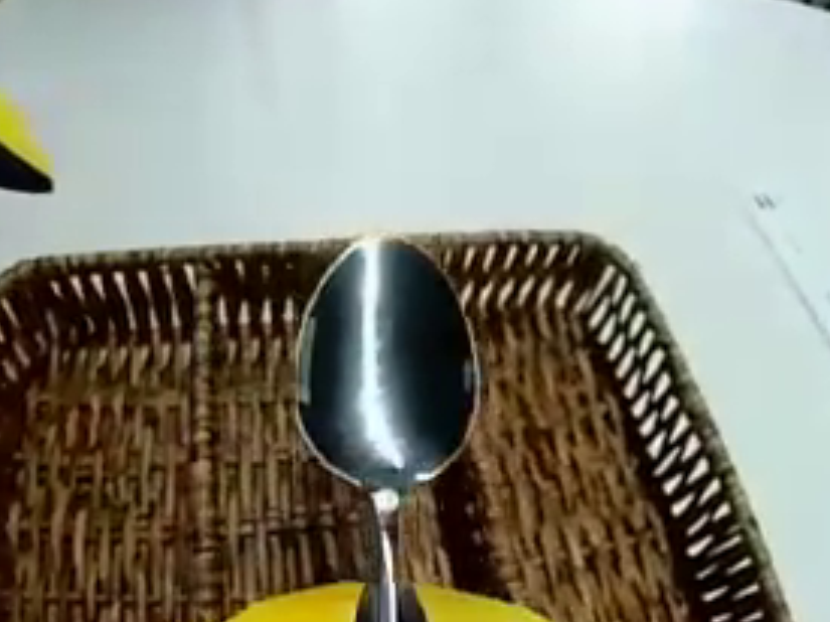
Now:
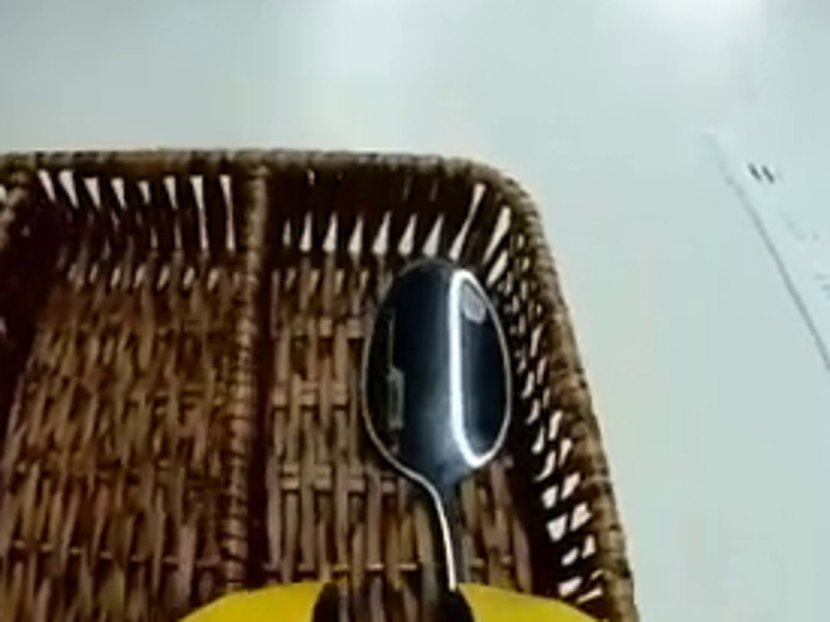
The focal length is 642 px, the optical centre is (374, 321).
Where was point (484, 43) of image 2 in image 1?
[520, 102]
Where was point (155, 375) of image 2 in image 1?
moved
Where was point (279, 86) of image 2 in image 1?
[360, 156]
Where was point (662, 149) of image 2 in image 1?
[683, 189]
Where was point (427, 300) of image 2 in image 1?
moved
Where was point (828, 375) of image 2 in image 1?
out of view
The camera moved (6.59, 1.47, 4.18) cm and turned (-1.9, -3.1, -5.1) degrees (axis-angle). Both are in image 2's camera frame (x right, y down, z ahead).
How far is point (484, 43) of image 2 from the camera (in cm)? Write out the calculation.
In image 1: (520, 102)
Lens distortion: too large to triangulate
Depth by eye ≈ 34.5 cm
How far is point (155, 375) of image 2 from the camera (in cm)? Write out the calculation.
In image 1: it moved, so can't triangulate
Depth by eye ≈ 18.7 cm
